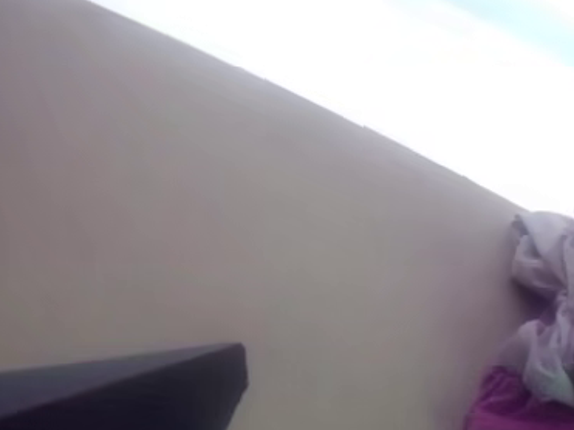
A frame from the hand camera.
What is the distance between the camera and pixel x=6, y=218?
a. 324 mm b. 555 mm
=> a. 324 mm
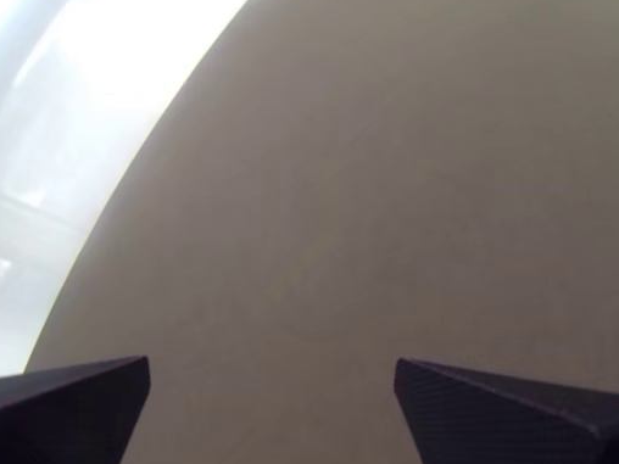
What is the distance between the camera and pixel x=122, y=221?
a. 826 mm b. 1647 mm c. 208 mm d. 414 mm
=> d. 414 mm
